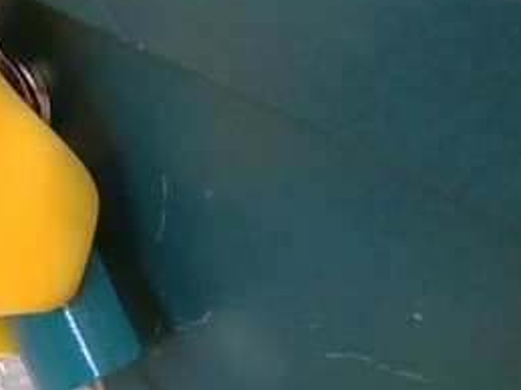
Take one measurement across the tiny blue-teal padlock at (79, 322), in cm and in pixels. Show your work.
Physical span ≈ 1.3 cm
Edge pixels: (21, 351), (121, 303)
Span in the image = √((121 - 21)² + (351 - 303)²) = 111 px
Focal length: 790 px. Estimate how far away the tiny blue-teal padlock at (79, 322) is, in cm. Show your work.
Depth = focal length × physical span / span in the image = 790 × 1.3 / 111 = 9.3 cm
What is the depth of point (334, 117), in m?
0.058
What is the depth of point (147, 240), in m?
0.091
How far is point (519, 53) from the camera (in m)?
0.044
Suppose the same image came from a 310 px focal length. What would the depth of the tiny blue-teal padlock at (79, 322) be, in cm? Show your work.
Depth = focal length × physical span / span in the image = 310 × 1.3 / 111 = 3.6 cm
